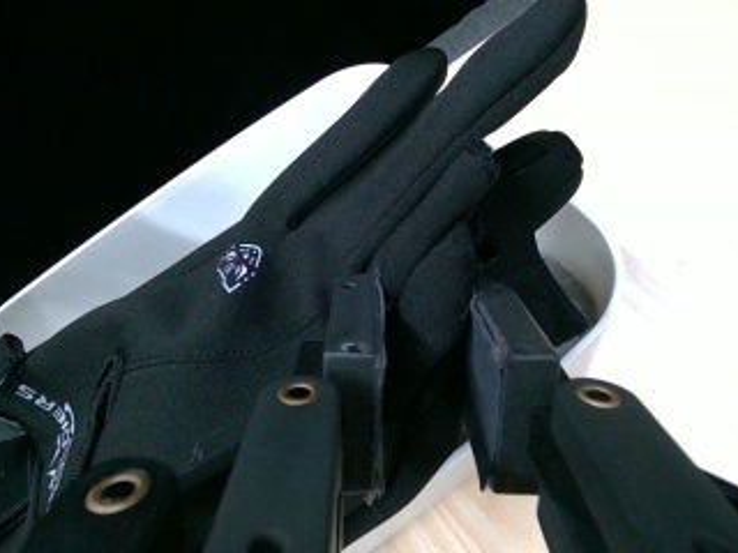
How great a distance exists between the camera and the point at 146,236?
285 millimetres

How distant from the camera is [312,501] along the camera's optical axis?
0.168ft

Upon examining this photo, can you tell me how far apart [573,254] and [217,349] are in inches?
6.17

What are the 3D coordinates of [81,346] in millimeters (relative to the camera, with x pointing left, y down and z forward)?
(79, 19, 137)

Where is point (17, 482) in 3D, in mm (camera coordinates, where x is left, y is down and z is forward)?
(110, 64, 155)

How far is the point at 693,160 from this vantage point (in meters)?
0.29

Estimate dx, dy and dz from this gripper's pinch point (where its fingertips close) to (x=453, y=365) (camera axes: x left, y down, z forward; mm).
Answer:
(-7, 10, -20)

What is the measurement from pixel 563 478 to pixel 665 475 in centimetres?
1.2

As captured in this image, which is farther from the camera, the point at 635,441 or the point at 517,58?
the point at 517,58

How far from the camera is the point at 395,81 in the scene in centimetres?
10.3

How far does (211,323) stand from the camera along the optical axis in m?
0.12

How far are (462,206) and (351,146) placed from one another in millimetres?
30

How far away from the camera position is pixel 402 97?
0.10 m

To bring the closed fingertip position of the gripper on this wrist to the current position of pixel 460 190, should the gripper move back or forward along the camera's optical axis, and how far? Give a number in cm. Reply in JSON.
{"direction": "back", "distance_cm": 1.8}

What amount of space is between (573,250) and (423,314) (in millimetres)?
141

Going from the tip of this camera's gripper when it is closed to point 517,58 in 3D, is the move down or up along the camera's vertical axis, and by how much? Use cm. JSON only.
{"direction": "up", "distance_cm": 4.5}

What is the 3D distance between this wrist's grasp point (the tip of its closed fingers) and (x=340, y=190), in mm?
31

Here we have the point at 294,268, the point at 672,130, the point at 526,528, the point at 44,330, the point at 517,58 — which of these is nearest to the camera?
the point at 517,58

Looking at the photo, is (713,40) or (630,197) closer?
(630,197)

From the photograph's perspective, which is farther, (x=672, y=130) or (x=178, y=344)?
(x=672, y=130)

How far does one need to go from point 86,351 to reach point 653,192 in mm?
297

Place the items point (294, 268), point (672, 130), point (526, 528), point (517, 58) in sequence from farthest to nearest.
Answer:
1. point (672, 130)
2. point (526, 528)
3. point (294, 268)
4. point (517, 58)

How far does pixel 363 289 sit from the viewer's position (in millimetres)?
92

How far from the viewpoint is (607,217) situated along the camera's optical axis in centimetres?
29.2

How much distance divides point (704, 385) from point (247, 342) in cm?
22.2

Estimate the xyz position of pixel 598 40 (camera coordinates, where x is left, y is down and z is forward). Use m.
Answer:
(-0.169, -0.174, 0.366)

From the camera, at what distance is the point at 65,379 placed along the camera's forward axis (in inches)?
5.57
